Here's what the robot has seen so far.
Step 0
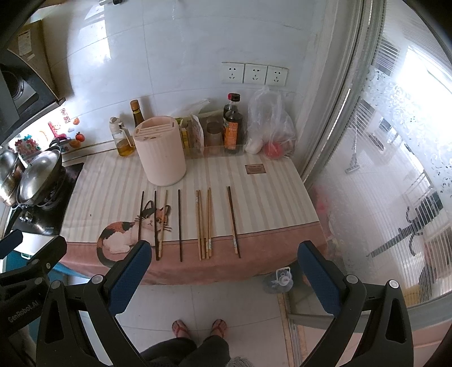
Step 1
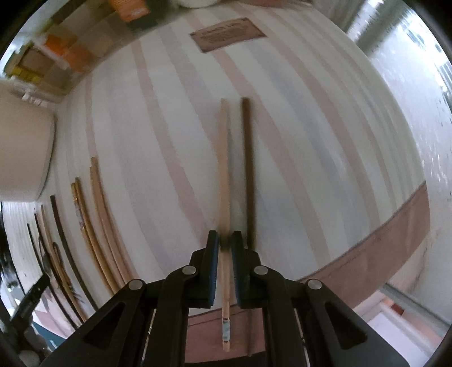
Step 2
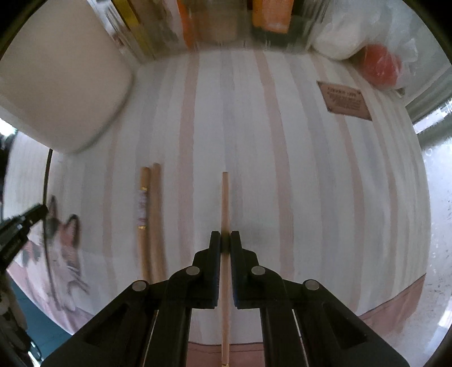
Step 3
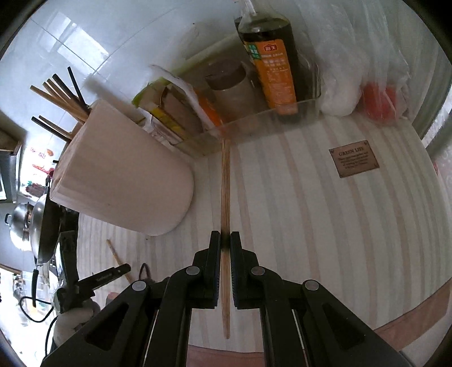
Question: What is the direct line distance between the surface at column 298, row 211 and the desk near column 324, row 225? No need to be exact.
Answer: 4 cm

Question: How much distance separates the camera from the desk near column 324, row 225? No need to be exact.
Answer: 19 cm

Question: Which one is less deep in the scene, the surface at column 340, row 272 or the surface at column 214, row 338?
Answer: the surface at column 340, row 272

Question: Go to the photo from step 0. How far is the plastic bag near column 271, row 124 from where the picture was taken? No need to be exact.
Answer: 59 cm

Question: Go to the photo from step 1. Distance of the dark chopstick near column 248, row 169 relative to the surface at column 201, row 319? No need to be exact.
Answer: 14 cm

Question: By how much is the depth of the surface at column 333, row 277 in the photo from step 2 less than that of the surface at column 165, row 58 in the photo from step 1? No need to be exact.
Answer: 2 cm

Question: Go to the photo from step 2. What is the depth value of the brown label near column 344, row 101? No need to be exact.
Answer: 13 cm

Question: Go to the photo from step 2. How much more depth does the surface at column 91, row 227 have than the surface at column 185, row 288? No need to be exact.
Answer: 6 cm

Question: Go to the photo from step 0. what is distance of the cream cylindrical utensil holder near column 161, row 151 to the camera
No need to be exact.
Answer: 47 cm

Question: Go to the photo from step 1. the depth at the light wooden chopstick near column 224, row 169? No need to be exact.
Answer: 13 cm

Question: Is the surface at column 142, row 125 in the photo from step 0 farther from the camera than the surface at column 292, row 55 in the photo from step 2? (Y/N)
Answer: Y

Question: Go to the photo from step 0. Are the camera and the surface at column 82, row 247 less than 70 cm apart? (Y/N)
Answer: Y

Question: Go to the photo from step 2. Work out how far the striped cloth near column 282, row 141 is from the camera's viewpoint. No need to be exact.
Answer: 13 cm

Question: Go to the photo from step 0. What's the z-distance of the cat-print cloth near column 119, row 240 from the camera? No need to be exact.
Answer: 47 cm

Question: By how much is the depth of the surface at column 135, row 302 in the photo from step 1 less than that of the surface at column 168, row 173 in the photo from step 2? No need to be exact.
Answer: 8 cm

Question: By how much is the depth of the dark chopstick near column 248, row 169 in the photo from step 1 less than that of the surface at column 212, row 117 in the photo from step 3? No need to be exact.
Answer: 10 cm

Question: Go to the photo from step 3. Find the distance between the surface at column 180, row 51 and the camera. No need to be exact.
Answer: 20 cm

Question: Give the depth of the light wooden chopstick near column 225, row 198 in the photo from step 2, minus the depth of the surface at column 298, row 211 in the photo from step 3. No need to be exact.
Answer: -9 cm

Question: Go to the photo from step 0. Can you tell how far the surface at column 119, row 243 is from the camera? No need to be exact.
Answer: 46 cm

